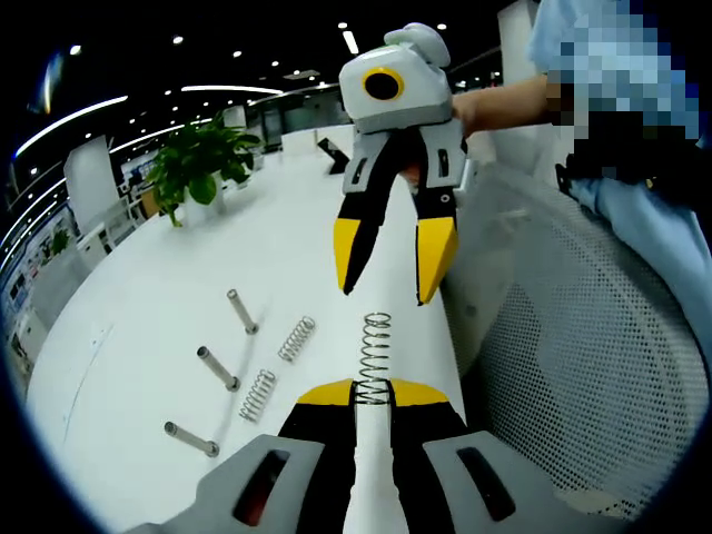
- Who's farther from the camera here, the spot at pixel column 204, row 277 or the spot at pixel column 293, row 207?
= spot at pixel column 293, row 207
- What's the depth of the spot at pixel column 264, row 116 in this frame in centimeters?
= 466
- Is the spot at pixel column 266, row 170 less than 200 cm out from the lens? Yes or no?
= Yes.
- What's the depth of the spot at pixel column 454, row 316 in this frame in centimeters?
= 27
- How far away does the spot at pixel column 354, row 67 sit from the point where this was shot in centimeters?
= 12
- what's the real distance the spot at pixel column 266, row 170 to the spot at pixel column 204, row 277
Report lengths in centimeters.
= 90
